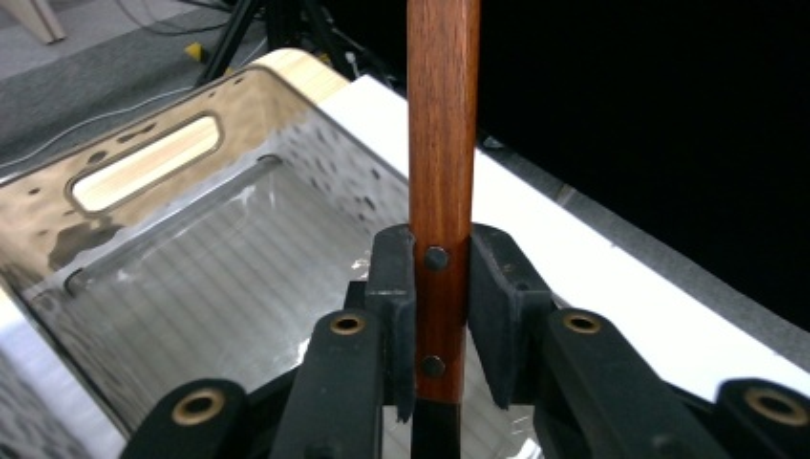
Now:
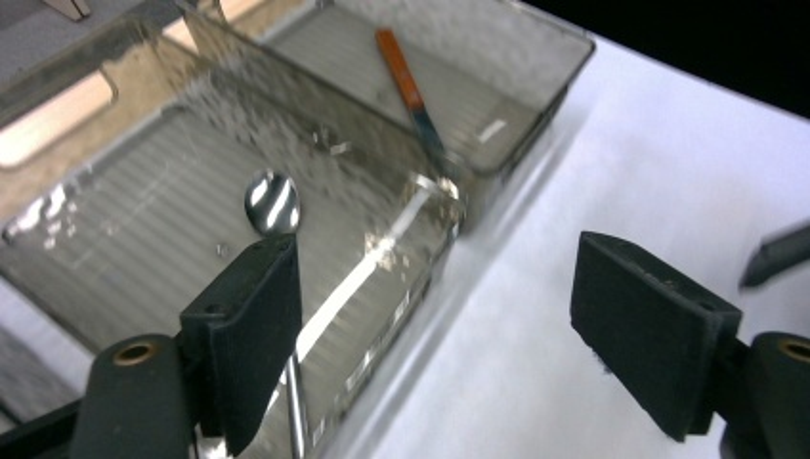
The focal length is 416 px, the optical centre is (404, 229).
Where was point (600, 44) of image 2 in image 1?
[633, 268]
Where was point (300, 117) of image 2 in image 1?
out of view
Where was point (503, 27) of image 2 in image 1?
hidden
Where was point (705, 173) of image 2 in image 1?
out of view
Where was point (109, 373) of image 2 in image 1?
on the gripper
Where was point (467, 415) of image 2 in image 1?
out of view
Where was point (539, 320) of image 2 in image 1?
out of view
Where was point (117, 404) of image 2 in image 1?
on the gripper
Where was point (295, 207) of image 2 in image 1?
out of view
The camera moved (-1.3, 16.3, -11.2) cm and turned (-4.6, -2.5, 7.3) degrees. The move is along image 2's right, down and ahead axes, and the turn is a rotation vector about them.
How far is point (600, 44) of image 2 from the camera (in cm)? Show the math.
Match in image 1: (633, 268)
Lens distortion: small
With the camera's turn undone = (633, 268) rotated by (4.6, 2.5, -7.3) degrees = (658, 204)
Shift in y = 204 - 44 = 160 px
Pixels from centre = 204 - 229 = -25 px
Depth = (focal length * move down - pixels from centre * move ahead) / shift = (416 * 16.3 - (-25) * (-11.2)) / 160 = (6780.8 - 280) / 160 = 6500.8 / 160 = 40.6 cm
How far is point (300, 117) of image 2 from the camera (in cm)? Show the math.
Match in image 1: out of view, so can't triangulate
Depth ≈ 24.2 cm
